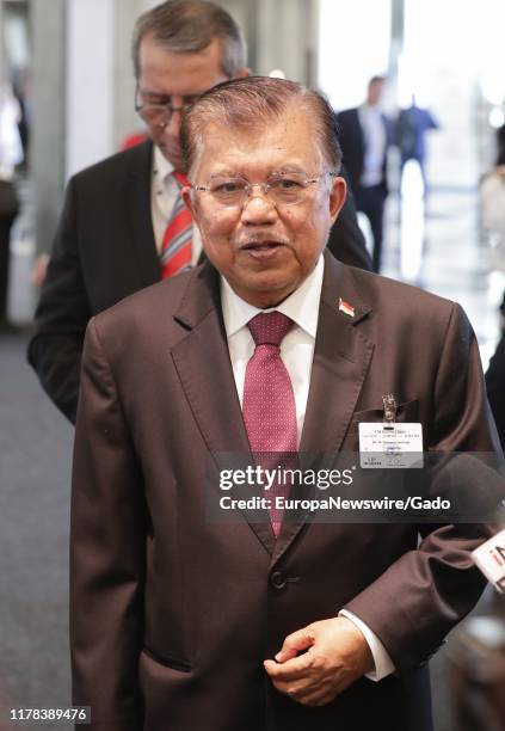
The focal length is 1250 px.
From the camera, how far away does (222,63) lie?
2.62 metres

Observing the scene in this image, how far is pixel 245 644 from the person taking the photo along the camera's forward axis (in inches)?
70.1

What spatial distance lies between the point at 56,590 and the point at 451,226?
11181 millimetres

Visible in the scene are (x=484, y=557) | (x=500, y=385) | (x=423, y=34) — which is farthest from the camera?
(x=423, y=34)

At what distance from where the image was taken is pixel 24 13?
13.2m

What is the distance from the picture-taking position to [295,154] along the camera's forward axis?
1.78 m

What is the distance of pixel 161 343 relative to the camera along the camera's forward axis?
1.88 metres

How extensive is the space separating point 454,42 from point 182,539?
12328 millimetres

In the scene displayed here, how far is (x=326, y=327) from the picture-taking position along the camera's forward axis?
1.85m

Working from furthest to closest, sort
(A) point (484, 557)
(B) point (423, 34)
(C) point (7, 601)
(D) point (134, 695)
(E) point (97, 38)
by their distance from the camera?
(B) point (423, 34) → (E) point (97, 38) → (C) point (7, 601) → (D) point (134, 695) → (A) point (484, 557)

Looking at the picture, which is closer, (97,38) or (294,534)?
(294,534)

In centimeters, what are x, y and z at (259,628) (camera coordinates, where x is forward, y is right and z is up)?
(178, 1, -37)

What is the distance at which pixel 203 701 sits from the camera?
1814mm

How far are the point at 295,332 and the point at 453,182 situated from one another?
13.1 m

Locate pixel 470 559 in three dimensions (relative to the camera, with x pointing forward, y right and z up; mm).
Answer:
(1729, 303, -269)

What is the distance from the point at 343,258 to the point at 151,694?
1.04 m

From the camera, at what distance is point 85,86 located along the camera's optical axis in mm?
10195

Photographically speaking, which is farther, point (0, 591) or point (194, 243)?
point (0, 591)

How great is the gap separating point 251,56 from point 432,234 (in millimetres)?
3210

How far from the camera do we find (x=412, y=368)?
5.93 ft

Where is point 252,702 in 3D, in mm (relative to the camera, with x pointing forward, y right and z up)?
(1799, 0, -486)

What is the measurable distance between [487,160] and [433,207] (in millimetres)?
1225

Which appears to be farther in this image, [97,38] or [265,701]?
[97,38]
